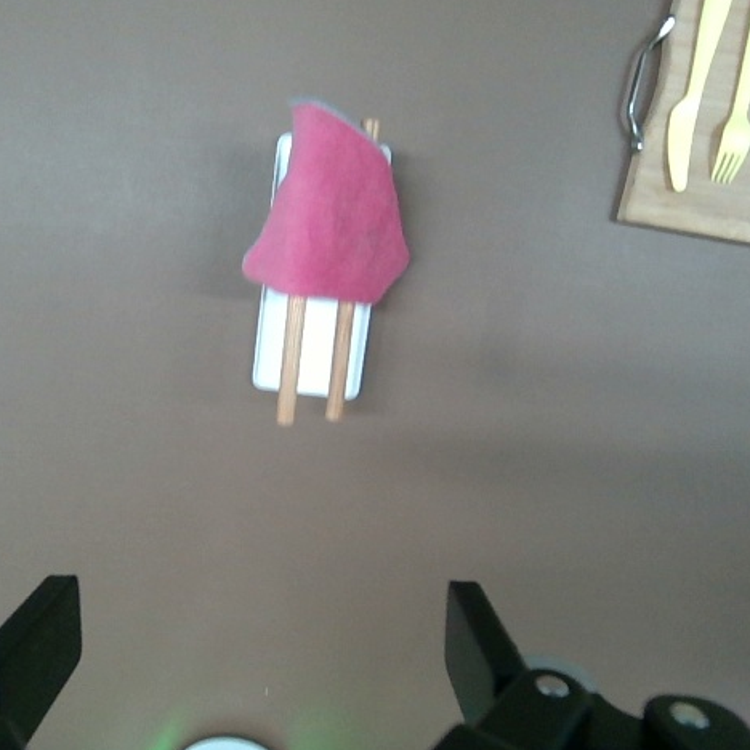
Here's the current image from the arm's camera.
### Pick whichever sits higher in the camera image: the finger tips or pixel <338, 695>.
The finger tips

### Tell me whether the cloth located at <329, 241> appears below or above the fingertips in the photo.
Above

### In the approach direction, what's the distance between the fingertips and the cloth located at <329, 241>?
31.9 centimetres

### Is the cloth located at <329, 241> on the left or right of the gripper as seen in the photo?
Right

